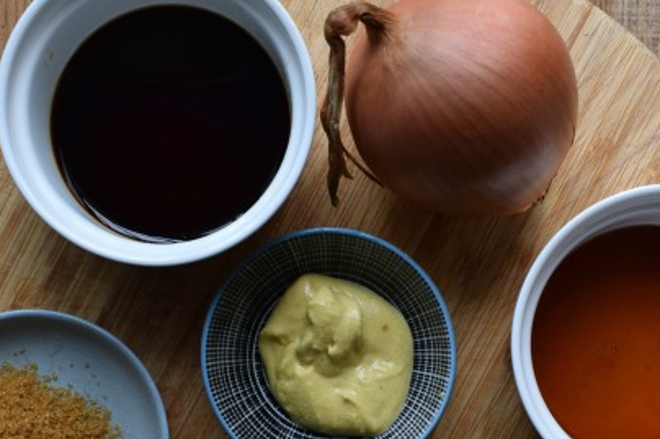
the small grid pattern bowl at (250,376) depth from viewpoint = 387 millimeters.
the white ceramic bowl at (79,23) camera range = 358 millimeters.
the small grid pattern bowl at (250,376) to the brown onion at (451,98) dist = 109 millimeters.
